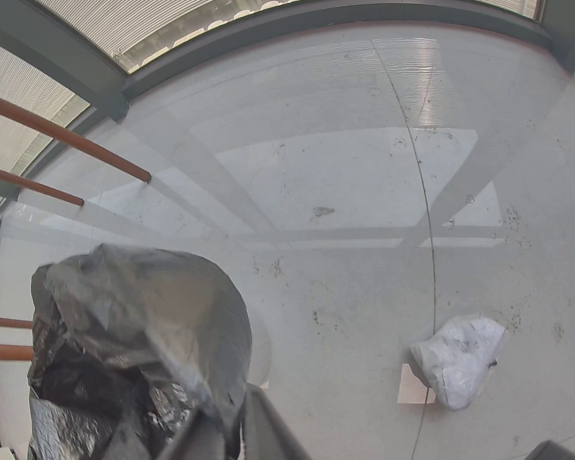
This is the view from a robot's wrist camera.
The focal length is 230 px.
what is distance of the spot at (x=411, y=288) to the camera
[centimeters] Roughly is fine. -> 30
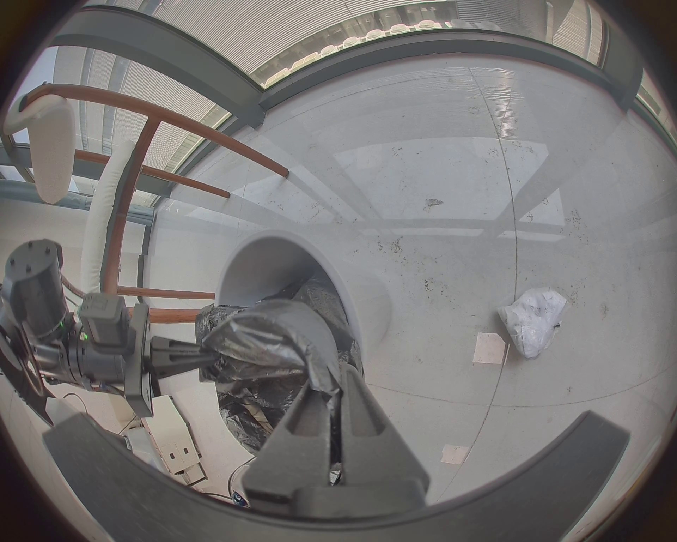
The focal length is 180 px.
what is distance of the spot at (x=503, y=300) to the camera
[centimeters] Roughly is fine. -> 26
